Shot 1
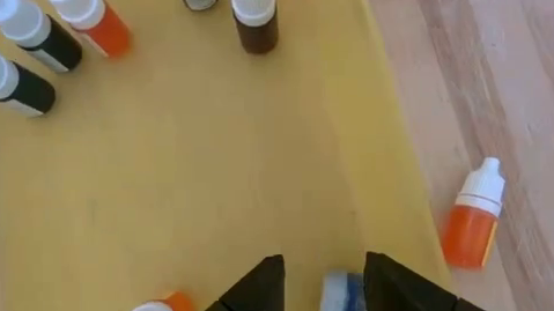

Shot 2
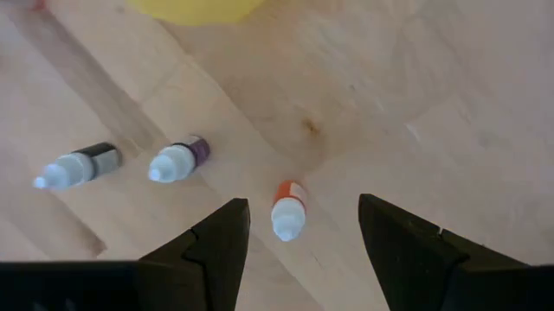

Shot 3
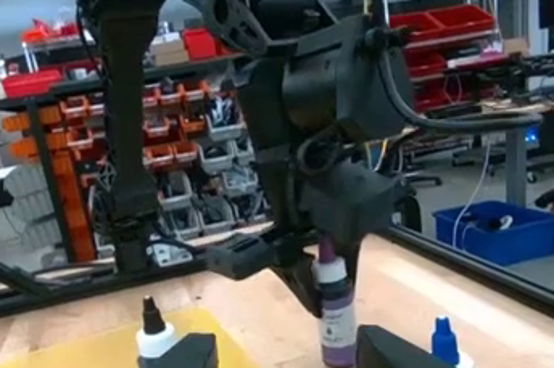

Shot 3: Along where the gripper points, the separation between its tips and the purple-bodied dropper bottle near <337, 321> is 29.3 cm.
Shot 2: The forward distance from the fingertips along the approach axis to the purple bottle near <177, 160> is 2.8 cm.
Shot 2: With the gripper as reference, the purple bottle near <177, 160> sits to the left.
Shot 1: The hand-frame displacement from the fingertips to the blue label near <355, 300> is 1.7 cm to the right, 3.1 cm down and 2.6 cm forward.
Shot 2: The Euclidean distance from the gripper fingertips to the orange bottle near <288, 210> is 2.4 cm.
